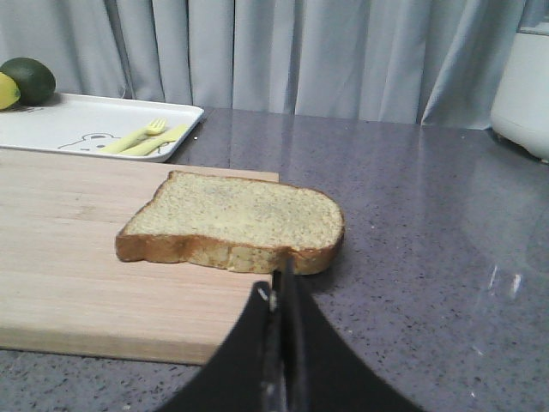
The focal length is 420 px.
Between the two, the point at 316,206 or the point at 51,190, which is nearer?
the point at 316,206

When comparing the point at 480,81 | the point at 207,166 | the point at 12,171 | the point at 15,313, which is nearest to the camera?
the point at 15,313

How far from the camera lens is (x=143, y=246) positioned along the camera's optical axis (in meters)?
0.260

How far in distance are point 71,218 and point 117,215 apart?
0.102ft

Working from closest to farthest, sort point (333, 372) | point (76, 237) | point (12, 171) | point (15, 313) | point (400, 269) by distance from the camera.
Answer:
point (333, 372), point (15, 313), point (76, 237), point (400, 269), point (12, 171)

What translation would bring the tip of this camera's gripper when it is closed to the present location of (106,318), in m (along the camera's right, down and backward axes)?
(-0.087, 0.030, -0.100)

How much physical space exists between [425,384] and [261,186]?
0.186 metres

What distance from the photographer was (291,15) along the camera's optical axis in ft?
2.266

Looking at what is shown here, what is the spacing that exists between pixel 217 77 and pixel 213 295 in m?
0.570

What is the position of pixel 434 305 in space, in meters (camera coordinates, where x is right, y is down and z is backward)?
(0.104, 0.071, -0.273)

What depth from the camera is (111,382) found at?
0.655 feet

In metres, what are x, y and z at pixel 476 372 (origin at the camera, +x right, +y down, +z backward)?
(0.108, 0.093, -0.224)

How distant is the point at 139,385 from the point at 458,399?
153 millimetres

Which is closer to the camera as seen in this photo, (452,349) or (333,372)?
(333,372)

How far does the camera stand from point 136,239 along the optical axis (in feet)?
0.847

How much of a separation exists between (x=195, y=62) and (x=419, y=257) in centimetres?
55.0

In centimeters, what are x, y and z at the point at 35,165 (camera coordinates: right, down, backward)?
(-21.7, -2.8, -39.2)

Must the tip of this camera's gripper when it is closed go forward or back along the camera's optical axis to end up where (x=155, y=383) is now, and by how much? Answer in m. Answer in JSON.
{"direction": "forward", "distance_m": 0.085}

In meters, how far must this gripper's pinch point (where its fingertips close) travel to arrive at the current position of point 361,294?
0.174

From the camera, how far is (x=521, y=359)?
23.5 cm

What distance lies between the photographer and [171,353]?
8.26 inches

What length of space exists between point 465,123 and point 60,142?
652 mm

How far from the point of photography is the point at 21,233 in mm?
283

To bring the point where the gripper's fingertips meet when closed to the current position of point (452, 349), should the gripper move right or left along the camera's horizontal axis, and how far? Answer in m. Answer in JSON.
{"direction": "right", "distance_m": 0.098}

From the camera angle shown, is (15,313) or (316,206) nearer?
(15,313)

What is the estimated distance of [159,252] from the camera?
0.859ft

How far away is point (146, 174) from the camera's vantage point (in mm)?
393
